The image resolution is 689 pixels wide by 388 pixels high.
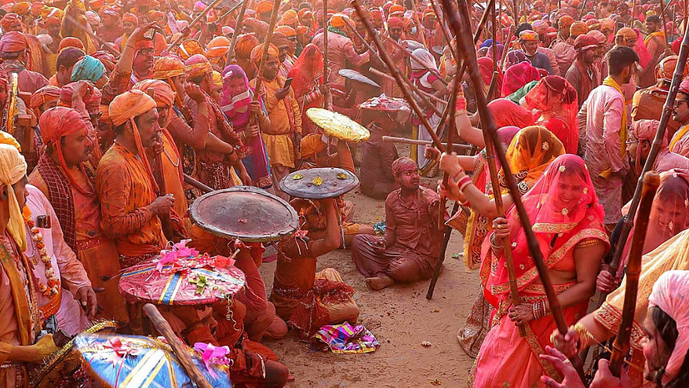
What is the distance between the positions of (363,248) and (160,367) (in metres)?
4.41

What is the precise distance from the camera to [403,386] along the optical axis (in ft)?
15.9

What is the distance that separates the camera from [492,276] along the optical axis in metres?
3.59

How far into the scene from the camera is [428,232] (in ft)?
21.2

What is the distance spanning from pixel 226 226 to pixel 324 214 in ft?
4.34

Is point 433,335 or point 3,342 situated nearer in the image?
point 3,342

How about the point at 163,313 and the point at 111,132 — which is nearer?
the point at 163,313

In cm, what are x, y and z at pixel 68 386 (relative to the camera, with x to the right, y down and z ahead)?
(-135, 94, 316)

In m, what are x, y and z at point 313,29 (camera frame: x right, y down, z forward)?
(-0.69, -3.65, 13.94)

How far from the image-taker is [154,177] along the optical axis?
463 cm

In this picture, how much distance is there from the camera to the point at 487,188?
14.0ft

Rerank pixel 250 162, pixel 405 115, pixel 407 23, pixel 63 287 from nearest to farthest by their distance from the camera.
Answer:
pixel 63 287
pixel 250 162
pixel 405 115
pixel 407 23

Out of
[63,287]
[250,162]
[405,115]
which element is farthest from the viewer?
[405,115]

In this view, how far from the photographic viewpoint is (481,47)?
31.1ft

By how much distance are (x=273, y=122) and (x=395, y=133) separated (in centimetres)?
343

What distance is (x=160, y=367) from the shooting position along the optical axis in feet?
7.65

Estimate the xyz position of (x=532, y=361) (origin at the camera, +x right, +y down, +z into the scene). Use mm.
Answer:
(1017, 906, 3398)

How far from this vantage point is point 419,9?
1759 centimetres

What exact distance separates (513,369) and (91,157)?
10.2 ft

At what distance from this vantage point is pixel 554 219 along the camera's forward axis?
3.29m

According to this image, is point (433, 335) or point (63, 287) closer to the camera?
point (63, 287)

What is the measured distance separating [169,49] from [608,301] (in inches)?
265

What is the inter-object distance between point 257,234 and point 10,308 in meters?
1.50
